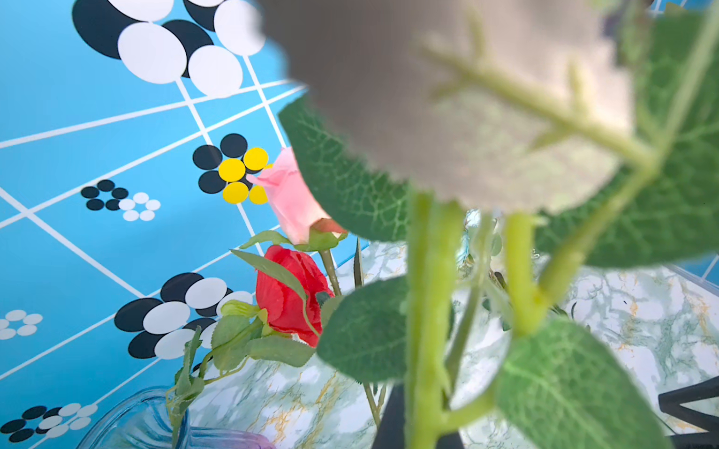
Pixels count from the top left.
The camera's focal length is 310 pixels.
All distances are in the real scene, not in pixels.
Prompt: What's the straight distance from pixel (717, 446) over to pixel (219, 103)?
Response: Looks like 22.4 in.

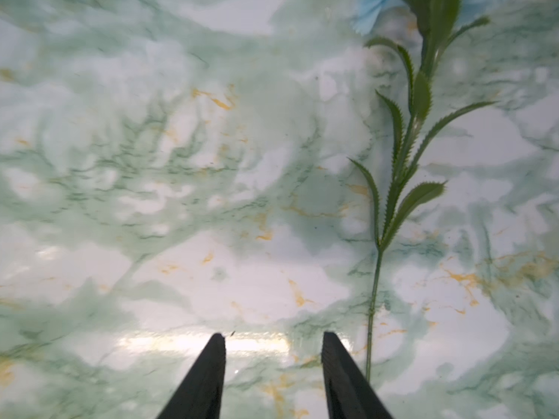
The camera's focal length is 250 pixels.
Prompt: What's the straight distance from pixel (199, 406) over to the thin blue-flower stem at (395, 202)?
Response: Looks like 5.3 in.

